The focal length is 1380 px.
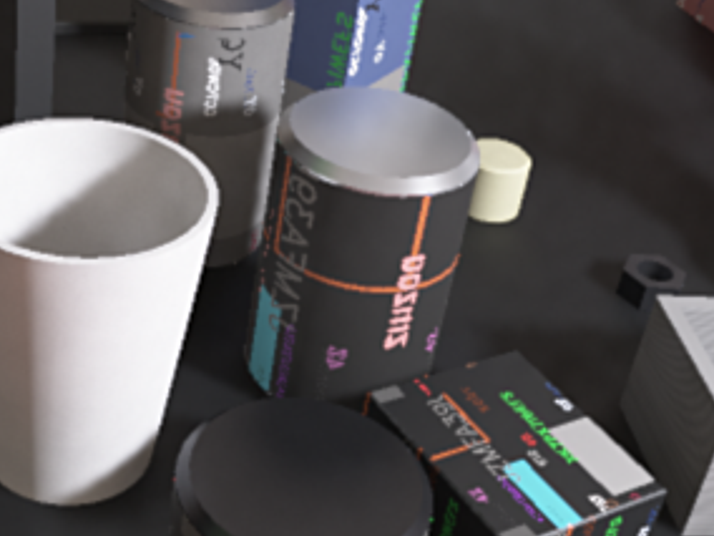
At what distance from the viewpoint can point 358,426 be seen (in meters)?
0.474

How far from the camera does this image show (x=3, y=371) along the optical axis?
43.2 centimetres

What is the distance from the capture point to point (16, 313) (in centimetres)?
41.3

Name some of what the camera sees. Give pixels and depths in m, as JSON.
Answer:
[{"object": "can", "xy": [297, 519], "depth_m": 0.433}, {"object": "box", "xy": [516, 474], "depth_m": 0.479}, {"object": "cup", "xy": [69, 320], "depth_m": 0.412}]

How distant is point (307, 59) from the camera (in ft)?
2.163

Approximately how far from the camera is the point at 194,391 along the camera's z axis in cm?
52.9

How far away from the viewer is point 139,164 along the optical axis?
470 millimetres
